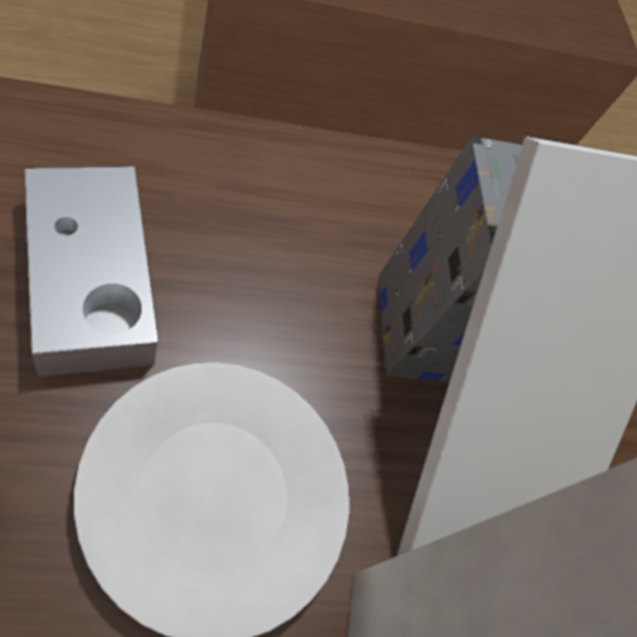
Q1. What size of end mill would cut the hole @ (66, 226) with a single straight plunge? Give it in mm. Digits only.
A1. 13

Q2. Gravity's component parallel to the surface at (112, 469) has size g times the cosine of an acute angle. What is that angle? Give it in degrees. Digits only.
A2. 71

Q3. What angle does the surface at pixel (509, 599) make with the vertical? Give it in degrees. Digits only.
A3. 0

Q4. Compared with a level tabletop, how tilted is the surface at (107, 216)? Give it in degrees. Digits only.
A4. 0

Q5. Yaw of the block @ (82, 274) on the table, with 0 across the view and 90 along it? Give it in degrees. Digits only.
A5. 76

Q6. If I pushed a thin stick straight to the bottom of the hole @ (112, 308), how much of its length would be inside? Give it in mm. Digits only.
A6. 24

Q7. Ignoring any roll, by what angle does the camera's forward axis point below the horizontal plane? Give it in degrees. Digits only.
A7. 58

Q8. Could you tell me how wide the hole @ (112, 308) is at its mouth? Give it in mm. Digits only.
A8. 32

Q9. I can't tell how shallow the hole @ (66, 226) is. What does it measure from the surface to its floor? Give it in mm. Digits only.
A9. 14

